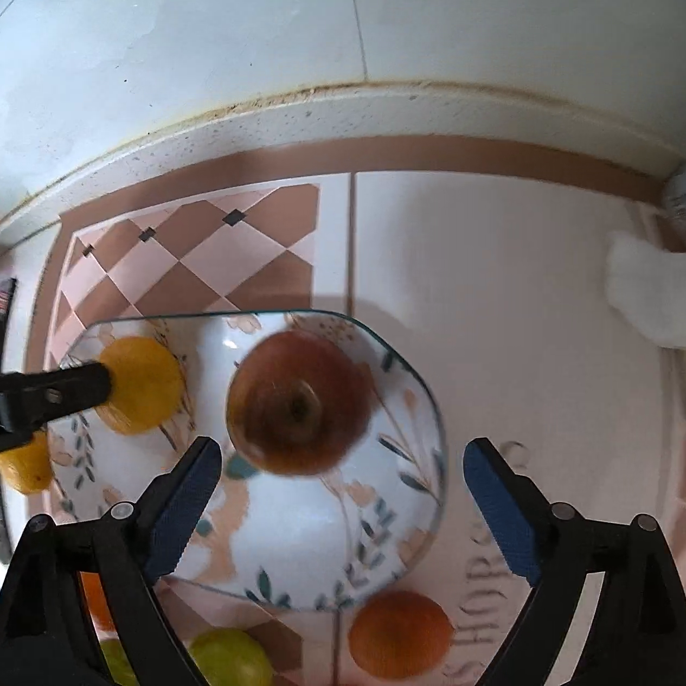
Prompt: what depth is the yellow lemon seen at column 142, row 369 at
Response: 0.153 metres

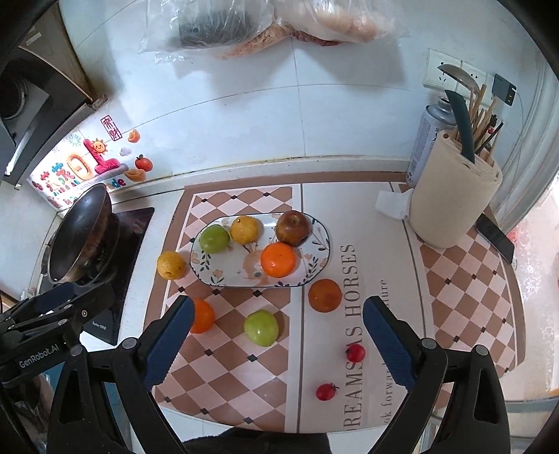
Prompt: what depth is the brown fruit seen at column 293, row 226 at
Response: 0.385 metres

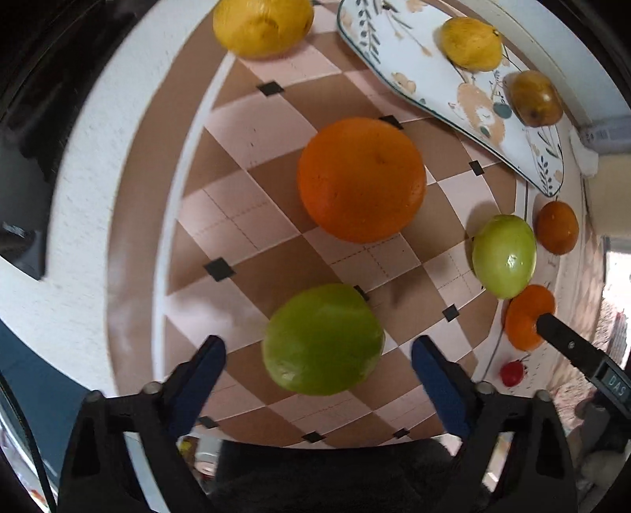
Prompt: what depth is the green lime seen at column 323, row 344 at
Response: 0.104 metres

